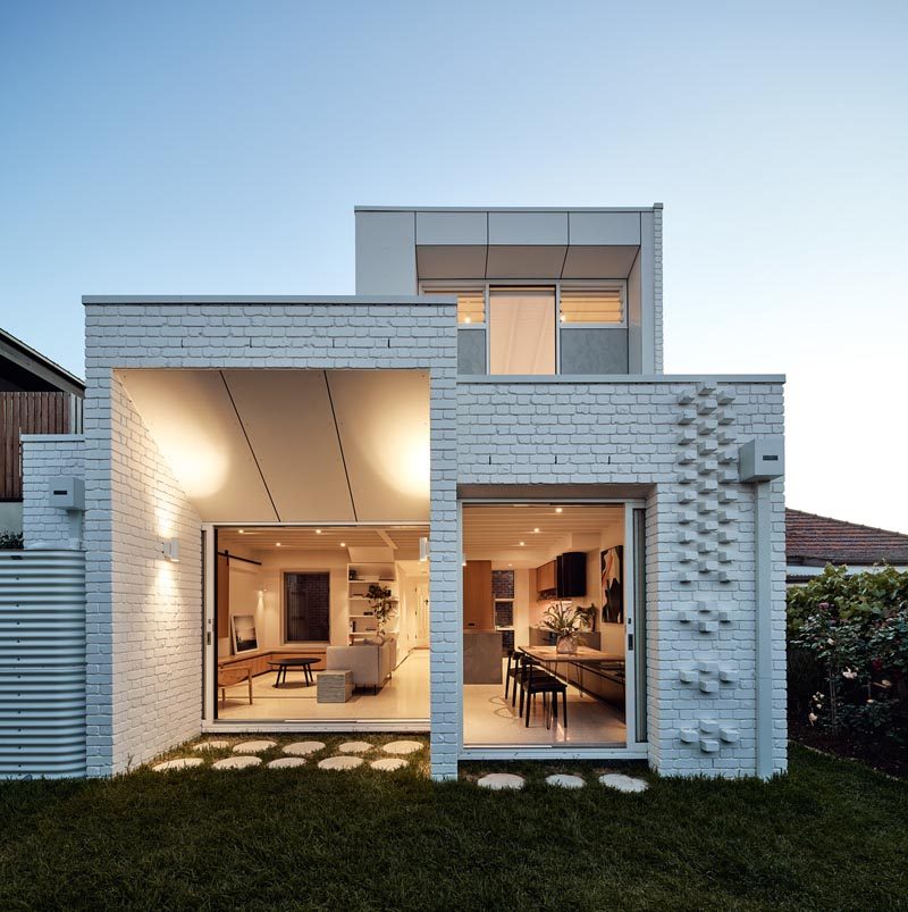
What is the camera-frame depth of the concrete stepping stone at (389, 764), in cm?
628.1
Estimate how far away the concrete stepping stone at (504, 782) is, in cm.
571.5
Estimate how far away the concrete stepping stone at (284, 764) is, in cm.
631.6
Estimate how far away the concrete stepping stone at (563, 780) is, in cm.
573.4
